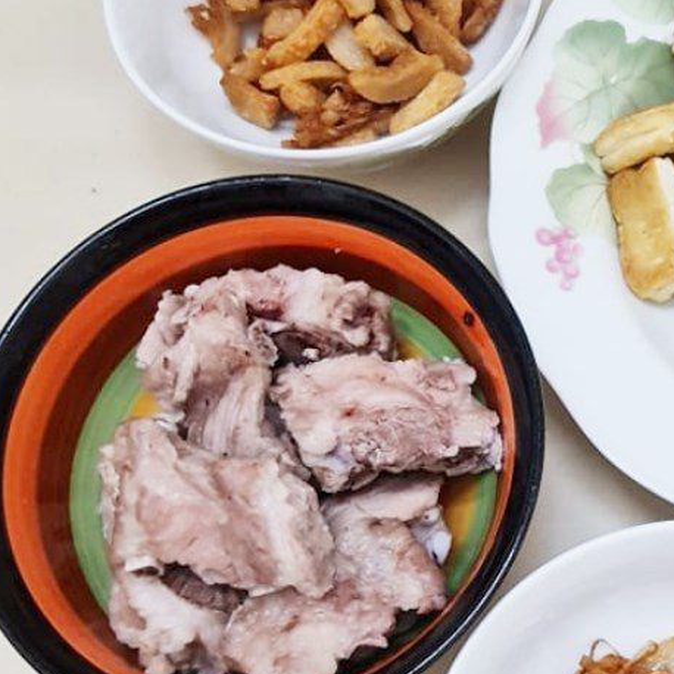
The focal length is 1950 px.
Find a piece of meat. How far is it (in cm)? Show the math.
Position in the image: (211, 512)
Opposite edges: (99, 471), (334, 559)
Apparent span = sqrt((334 - 99)**2 + (559 - 471)**2) = 251 px
Actual span ~ 7.3 cm
Distance from the camera = focal length * actual span / apparent span = 1950 * 7.3 / 251 = 56.7 cm
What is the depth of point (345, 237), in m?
0.602
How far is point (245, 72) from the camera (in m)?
0.641
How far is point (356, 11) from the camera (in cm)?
63.7
